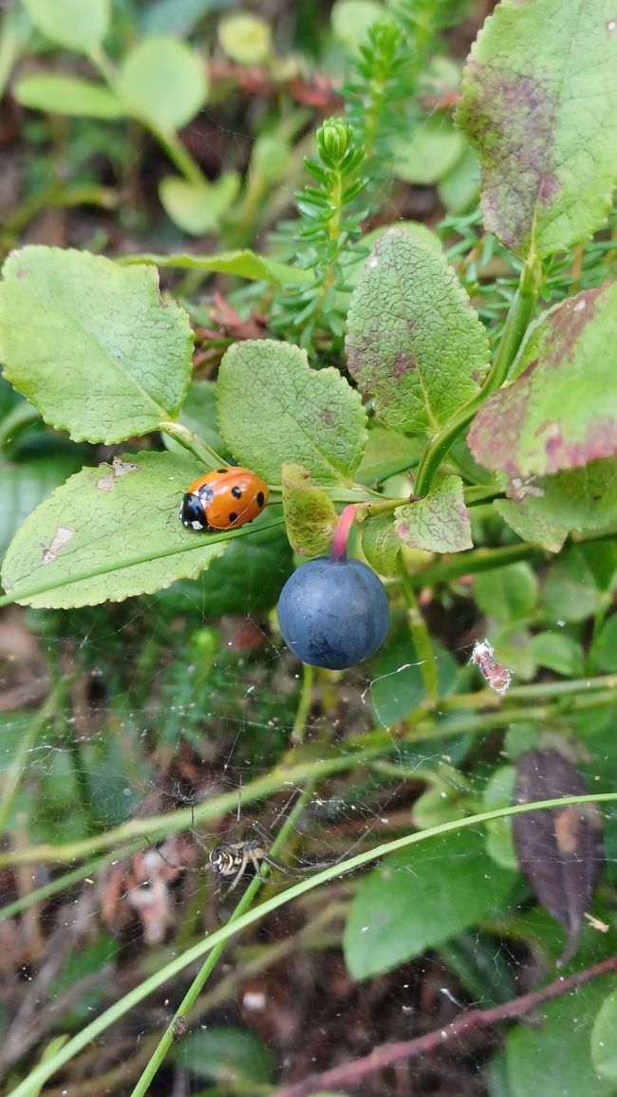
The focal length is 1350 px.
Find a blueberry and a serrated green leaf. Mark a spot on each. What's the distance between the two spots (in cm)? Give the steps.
Blueberry: at (334, 612), depth ~ 9.8 cm
Serrated green leaf: at (414, 335), depth ~ 10.0 cm
Gap in the image plane ~ 2.1 cm
Depth gap = 10.0 - 9.8 = 0.2 cm
Straight-line distance = sqrt(gap in the image plane**2 + depth gap**2) = sqrt(2.1**2 + 0.2**2) = 2.1 cm
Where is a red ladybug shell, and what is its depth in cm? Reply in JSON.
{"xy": [224, 499], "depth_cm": 10.4}
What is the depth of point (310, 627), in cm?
9.8
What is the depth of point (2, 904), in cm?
10.8
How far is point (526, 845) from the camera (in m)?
0.110
